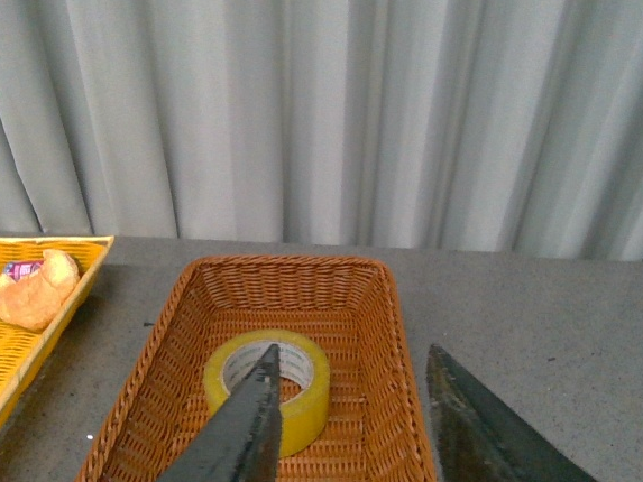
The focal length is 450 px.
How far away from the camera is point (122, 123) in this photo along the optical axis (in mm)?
606

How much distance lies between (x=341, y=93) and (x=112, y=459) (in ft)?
1.600

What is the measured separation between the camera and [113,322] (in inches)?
21.08

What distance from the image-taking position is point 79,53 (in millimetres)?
555

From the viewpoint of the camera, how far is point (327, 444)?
0.383 meters

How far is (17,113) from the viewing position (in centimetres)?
59.5

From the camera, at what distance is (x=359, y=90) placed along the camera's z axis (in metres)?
0.615

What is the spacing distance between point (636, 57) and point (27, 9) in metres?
0.756

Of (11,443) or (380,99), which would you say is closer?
(11,443)

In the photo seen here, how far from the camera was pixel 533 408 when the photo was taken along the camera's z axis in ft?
1.428

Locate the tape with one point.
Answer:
(305, 389)

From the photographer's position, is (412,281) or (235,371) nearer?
(235,371)

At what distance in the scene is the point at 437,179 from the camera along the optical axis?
0.687 metres

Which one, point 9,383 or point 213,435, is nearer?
point 213,435

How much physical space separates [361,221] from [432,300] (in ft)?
0.655

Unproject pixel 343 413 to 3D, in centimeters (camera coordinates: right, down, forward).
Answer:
(2.1, 16.1, 41.2)

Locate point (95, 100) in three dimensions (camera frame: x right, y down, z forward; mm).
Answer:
(-299, -187, 586)

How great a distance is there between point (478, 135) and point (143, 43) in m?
0.473
